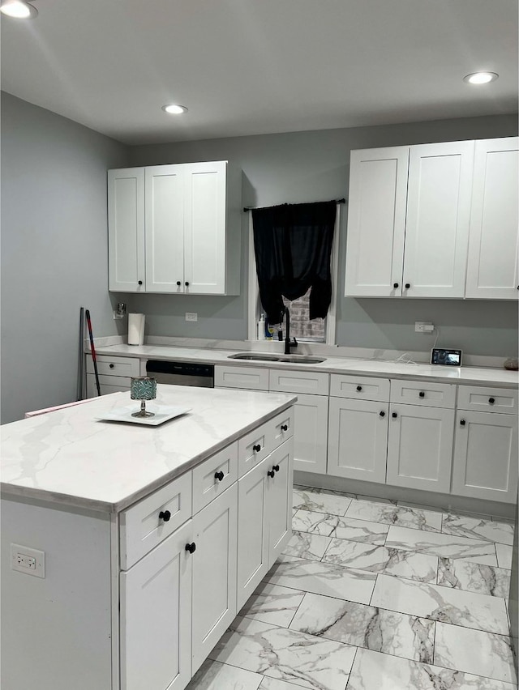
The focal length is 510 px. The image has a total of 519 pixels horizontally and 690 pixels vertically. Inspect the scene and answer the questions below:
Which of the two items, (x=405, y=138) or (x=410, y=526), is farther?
(x=405, y=138)

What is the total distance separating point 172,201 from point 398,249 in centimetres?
195

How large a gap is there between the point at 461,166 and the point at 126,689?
355 cm

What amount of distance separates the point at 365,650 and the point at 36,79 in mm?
3719

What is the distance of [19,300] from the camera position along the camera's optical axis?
12.2 feet

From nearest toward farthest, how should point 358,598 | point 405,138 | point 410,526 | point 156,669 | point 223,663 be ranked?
1. point 156,669
2. point 223,663
3. point 358,598
4. point 410,526
5. point 405,138

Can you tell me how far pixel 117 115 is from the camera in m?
3.97

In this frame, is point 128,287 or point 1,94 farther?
point 128,287

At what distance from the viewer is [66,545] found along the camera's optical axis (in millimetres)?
1396

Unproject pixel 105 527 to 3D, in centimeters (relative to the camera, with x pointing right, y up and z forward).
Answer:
(-41, -48, 134)

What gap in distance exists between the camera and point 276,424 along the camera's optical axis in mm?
2488

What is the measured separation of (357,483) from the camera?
12.6 ft

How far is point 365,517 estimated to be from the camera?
3434mm

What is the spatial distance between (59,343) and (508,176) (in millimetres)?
3555

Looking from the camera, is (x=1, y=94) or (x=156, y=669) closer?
(x=156, y=669)

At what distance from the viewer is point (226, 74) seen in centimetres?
317

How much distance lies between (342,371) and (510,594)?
1.73 meters

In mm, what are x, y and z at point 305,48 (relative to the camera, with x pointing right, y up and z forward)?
(251, 1630, 2811)

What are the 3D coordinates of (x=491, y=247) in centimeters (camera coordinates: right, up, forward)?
(161, 68, 356)

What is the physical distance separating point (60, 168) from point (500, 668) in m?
4.20

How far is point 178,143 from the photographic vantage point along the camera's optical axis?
470 centimetres

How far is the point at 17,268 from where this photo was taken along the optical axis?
12.1ft

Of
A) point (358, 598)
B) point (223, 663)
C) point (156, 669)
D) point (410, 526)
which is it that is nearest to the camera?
point (156, 669)
